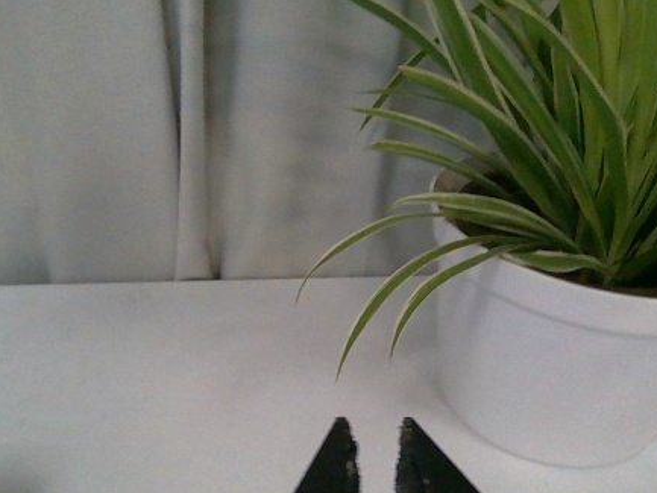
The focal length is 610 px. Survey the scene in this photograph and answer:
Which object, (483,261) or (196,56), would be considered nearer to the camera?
(483,261)

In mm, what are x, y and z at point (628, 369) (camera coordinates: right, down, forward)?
(142, 58, 284)

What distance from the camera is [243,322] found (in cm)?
46.1

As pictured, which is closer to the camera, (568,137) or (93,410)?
(568,137)

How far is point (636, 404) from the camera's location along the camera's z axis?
0.304 metres

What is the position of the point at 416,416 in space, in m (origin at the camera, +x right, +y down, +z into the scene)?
(0.055, 0.107, 0.375)

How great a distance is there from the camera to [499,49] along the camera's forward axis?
303 millimetres

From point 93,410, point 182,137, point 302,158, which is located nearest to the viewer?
point 93,410

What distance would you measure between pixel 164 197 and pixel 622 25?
32.0cm

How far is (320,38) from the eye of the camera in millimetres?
413

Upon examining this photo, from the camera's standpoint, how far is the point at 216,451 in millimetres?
342

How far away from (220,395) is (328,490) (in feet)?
1.062

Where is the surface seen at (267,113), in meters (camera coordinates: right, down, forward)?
(-0.043, -0.094, 0.437)

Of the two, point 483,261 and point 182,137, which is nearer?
point 483,261

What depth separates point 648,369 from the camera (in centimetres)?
28.5

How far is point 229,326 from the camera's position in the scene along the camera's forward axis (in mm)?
455

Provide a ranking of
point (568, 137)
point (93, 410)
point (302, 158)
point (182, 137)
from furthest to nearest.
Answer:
point (302, 158) > point (182, 137) > point (93, 410) > point (568, 137)

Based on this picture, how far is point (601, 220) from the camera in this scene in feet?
1.047

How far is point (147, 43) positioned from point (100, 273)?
204mm

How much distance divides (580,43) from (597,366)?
5.74 inches

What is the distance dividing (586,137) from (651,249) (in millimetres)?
61

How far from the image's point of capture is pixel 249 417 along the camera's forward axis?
36.8 cm

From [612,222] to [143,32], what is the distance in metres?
0.297
